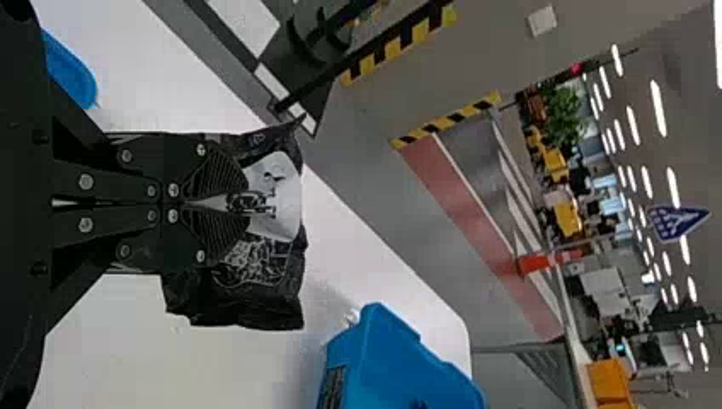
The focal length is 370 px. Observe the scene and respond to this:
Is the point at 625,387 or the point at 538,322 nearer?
the point at 625,387

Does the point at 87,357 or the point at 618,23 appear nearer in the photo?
the point at 87,357

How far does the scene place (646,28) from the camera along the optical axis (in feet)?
6.394

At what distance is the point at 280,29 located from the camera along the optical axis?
79.98 inches

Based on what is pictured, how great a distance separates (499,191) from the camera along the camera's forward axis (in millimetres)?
5433

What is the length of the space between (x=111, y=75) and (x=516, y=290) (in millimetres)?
4889

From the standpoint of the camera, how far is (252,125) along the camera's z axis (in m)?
0.458

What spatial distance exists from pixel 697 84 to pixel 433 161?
398.0cm

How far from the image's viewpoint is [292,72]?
1990 mm

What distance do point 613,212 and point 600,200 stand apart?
0.415m

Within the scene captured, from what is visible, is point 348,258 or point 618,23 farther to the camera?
point 618,23

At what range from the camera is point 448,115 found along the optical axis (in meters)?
2.488

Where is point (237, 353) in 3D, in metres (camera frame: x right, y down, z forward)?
(-0.115, 0.140, 0.341)

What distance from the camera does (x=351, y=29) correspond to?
2.821m

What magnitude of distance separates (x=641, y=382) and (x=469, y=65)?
7.967 meters

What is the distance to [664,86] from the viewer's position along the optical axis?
5.728 metres

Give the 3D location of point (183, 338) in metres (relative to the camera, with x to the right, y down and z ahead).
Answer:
(-0.149, 0.113, 0.306)

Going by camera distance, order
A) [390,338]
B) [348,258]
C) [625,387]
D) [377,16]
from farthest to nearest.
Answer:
[377,16] > [625,387] > [348,258] > [390,338]

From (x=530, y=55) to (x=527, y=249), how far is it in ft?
13.905

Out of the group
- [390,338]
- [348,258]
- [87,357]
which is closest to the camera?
[87,357]

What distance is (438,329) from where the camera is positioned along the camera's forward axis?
69.5cm

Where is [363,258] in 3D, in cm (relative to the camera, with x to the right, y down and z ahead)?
(0.3, 8.4, 56.0)

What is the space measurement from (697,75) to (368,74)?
480.3 cm
